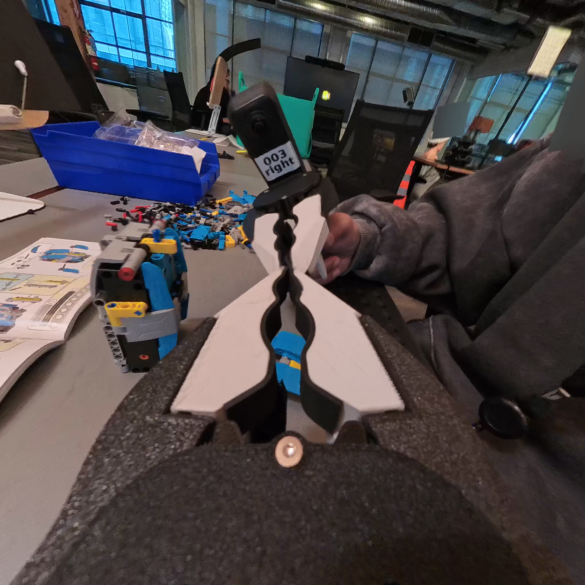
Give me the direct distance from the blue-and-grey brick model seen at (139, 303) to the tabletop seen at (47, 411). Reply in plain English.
The distance from the blue-and-grey brick model seen at (139, 303) to the tabletop seen at (47, 411) is 0.107 m.
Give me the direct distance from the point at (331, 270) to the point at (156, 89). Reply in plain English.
The distance from the point at (331, 270) to the point at (156, 89) is 6.067 m.
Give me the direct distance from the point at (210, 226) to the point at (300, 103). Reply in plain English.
The distance from the point at (210, 226) to the point at (300, 103) is 1.150 m.
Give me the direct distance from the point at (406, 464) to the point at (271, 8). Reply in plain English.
The distance from the point at (406, 464) to the point at (271, 8) is 7.261 m.
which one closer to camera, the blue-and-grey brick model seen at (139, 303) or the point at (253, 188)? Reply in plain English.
From the camera's viewpoint, the closer of the blue-and-grey brick model seen at (139, 303) and the point at (253, 188) is the blue-and-grey brick model seen at (139, 303).
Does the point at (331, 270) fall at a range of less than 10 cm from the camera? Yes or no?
no
